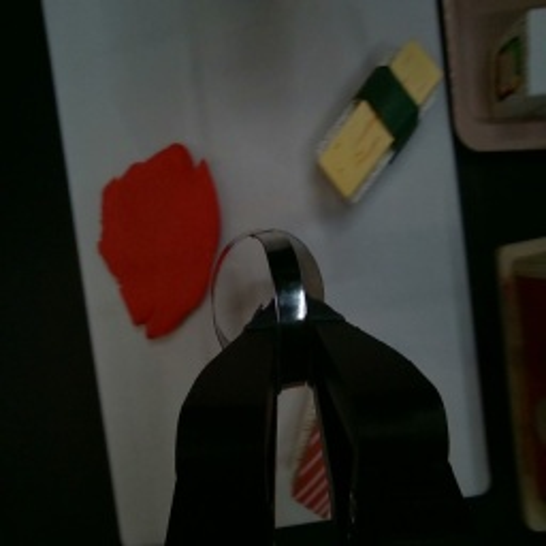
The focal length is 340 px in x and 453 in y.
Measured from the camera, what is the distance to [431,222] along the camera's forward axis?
23.5cm

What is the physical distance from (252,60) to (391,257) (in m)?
0.146

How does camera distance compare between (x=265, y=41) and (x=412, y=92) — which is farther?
(x=265, y=41)

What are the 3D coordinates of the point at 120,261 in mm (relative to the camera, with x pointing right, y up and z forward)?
(-112, 5, 243)

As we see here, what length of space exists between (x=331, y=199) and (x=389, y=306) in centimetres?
7.0

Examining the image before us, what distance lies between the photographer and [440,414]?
0.234ft

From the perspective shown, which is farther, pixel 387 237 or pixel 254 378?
pixel 387 237

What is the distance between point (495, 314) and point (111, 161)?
29.1cm

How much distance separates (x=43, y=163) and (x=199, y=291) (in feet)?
0.480

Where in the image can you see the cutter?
[267,286]

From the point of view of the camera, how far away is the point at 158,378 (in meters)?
0.247

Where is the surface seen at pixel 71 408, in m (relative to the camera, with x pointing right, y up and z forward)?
(-0.155, -0.079, 0.253)

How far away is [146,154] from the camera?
0.248 m

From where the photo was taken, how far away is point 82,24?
25.3 centimetres

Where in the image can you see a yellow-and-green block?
(380,129)

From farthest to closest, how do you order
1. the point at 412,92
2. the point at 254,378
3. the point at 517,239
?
the point at 517,239 > the point at 412,92 > the point at 254,378

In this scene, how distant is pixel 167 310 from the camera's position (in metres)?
0.238

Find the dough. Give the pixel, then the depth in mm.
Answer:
(158, 235), 238 mm

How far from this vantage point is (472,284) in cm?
23.4

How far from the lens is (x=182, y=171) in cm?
23.6
